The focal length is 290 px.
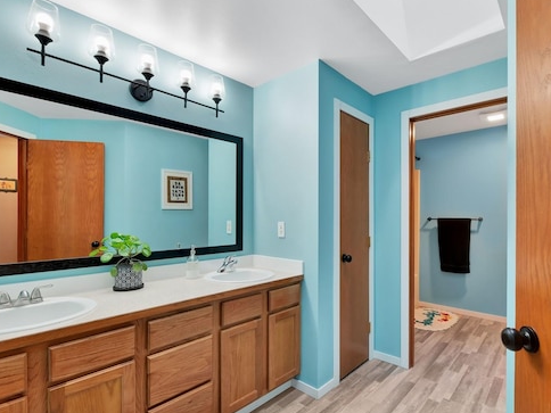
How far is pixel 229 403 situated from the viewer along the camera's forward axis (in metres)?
1.72

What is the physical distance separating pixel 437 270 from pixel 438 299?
41 centimetres

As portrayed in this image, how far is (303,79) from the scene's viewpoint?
2.18 metres

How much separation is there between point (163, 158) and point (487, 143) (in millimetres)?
3678

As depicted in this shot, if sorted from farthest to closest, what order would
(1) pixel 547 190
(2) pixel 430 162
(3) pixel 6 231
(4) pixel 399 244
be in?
(2) pixel 430 162 → (4) pixel 399 244 → (3) pixel 6 231 → (1) pixel 547 190

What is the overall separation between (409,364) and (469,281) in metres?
1.85

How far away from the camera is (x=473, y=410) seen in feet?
5.66

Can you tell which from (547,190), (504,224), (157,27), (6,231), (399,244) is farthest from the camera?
(504,224)

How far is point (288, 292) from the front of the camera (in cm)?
205

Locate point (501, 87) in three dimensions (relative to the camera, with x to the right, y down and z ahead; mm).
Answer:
(1626, -855, 1928)

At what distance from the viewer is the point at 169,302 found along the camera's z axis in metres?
1.50

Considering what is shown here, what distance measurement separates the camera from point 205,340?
163cm

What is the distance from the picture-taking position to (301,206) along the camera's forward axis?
2.15 meters

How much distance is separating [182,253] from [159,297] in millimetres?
584

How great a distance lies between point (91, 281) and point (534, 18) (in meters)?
2.18

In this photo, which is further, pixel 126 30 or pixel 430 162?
pixel 430 162

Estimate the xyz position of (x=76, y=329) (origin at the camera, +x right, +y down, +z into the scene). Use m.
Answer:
(-0.78, 0.50, 1.23)

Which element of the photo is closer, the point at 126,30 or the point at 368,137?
the point at 126,30

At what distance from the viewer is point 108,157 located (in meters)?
1.89

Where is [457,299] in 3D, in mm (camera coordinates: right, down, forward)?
(2444, 1253, 3573)

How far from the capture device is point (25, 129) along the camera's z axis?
1670mm

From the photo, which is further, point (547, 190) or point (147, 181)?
point (147, 181)

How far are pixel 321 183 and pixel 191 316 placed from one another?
3.91 ft
